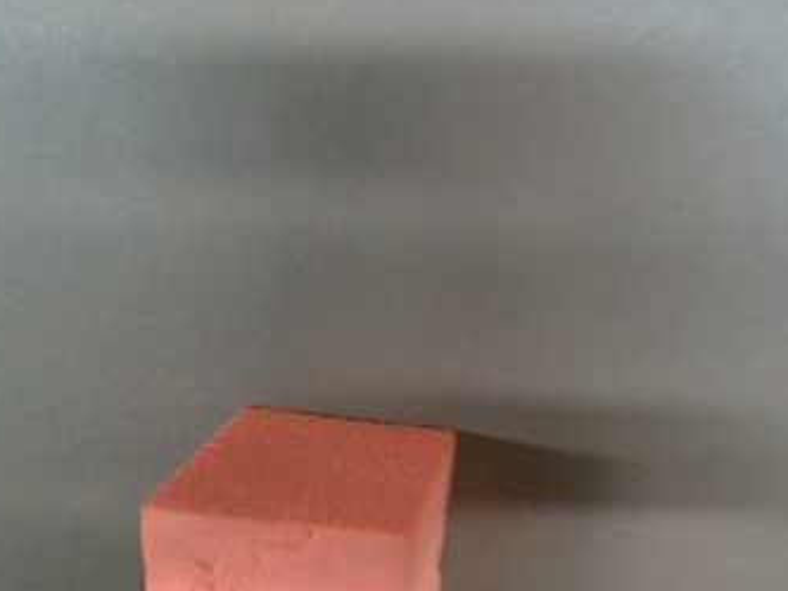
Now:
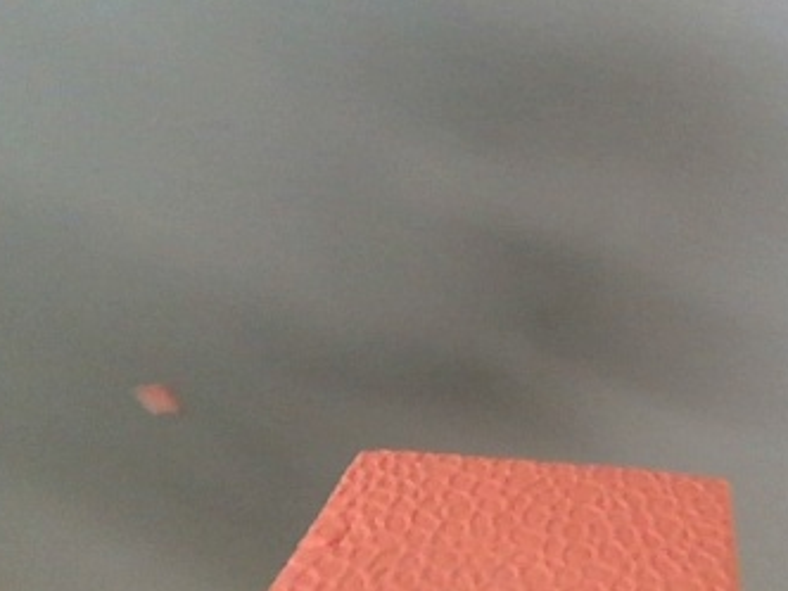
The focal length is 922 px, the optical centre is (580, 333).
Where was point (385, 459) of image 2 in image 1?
moved
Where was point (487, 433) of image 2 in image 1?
out of view
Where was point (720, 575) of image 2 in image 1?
moved
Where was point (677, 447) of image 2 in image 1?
[136, 505]
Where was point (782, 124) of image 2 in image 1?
[48, 139]
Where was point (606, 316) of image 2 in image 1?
out of view
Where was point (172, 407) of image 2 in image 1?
out of view
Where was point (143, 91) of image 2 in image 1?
out of view
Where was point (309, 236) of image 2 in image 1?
out of view
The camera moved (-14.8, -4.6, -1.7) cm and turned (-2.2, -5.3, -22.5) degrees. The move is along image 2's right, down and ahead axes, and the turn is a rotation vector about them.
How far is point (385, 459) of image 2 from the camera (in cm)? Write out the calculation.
In image 1: it moved, so can't triangulate
Depth: about 15.3 cm
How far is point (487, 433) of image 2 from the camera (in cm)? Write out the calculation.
In image 1: out of view, so can't triangulate
Depth: about 32.2 cm
